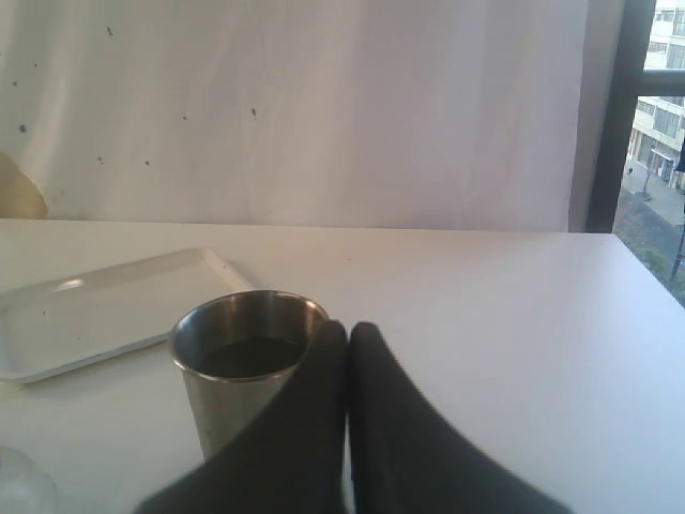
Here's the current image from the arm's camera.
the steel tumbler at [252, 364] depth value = 305 millimeters
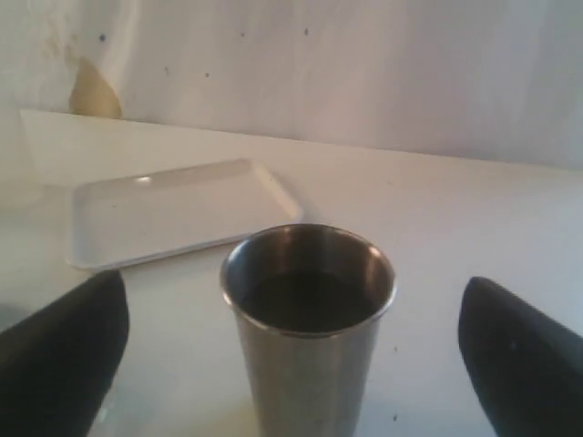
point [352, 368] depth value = 207 millimeters
